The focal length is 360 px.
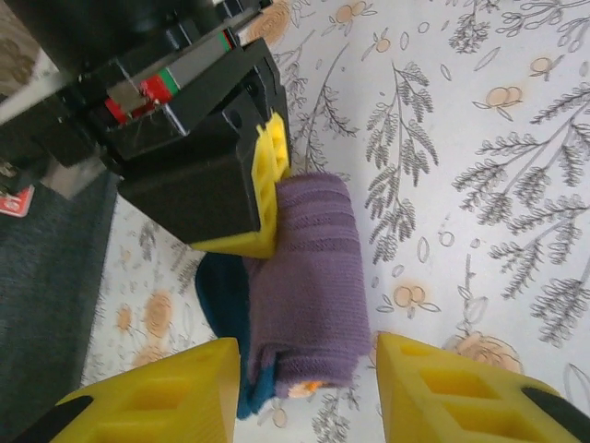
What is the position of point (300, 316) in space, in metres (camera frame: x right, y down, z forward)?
(0.001, 0.035, 0.134)

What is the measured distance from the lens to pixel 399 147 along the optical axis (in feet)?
0.599

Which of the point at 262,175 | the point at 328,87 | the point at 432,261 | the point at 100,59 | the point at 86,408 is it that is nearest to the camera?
the point at 86,408

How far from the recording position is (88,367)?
27.3 centimetres

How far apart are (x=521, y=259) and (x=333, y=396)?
0.335 ft

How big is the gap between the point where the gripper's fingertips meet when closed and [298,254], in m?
0.056

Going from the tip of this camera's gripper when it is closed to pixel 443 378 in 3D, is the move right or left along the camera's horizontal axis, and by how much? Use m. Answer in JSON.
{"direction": "right", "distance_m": 0.027}

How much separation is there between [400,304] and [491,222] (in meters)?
0.052

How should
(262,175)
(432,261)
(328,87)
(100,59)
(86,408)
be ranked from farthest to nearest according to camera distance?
(328,87) → (432,261) → (262,175) → (100,59) → (86,408)

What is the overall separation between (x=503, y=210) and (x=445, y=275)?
0.119 ft

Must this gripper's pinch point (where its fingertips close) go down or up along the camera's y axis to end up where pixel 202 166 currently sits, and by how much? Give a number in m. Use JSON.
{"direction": "up", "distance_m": 0.053}

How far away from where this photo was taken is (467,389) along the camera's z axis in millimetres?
71

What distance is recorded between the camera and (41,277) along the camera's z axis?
10.17 inches

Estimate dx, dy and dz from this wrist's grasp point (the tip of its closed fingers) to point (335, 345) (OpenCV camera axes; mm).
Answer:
(11, 10, 34)

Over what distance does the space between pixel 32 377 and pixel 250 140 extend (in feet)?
0.818

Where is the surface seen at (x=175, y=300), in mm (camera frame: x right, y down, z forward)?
(-83, 53, 241)

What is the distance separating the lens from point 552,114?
149mm

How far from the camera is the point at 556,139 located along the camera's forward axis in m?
0.146

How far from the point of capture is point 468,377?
70 mm

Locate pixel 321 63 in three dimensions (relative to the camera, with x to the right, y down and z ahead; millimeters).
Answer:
(15, -100, 226)

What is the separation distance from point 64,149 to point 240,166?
4.9 centimetres

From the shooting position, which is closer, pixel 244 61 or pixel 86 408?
pixel 86 408

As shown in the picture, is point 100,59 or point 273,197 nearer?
point 100,59

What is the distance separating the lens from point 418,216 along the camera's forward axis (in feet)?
0.553

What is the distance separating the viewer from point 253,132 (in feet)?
0.406

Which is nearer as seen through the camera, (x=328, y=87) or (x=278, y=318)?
(x=278, y=318)

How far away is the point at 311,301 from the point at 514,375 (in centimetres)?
7.6
